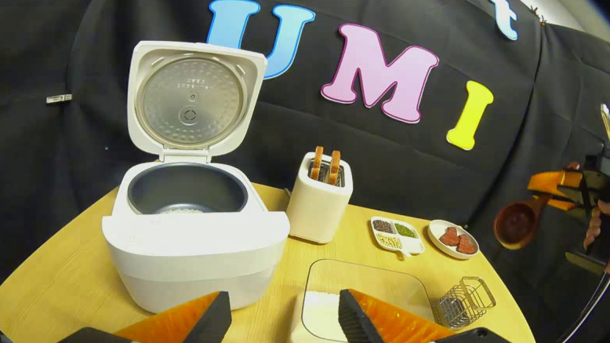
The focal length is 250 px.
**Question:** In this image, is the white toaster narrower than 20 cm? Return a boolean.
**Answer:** True

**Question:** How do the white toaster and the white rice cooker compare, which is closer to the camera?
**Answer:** The white rice cooker

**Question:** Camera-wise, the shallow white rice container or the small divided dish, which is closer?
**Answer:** The shallow white rice container

